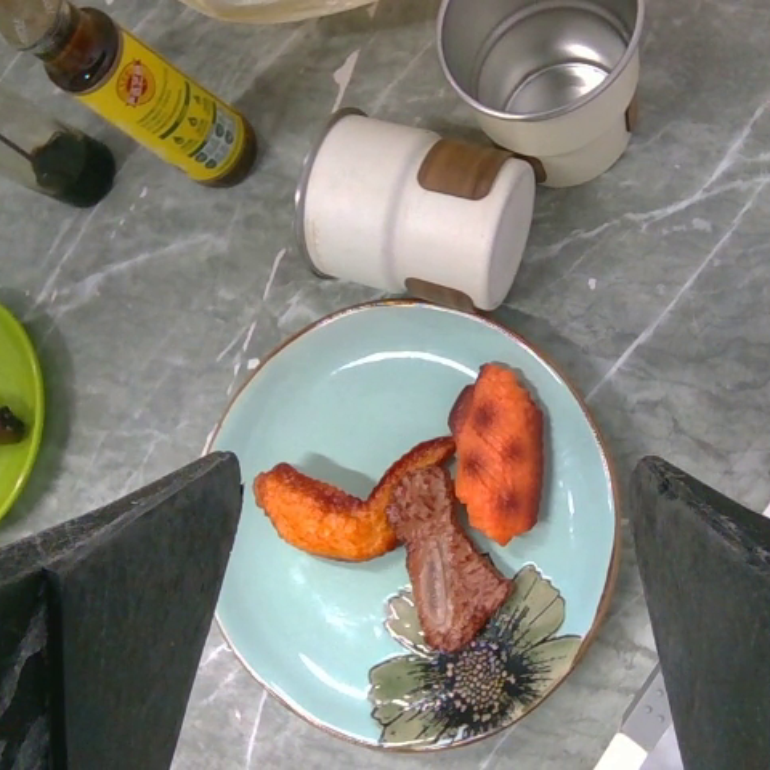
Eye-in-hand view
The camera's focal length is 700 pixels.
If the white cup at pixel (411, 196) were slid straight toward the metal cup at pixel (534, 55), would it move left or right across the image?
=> right
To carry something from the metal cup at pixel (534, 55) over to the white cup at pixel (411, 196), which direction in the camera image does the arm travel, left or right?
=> left
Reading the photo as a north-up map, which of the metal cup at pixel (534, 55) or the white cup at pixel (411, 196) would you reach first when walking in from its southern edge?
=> the white cup
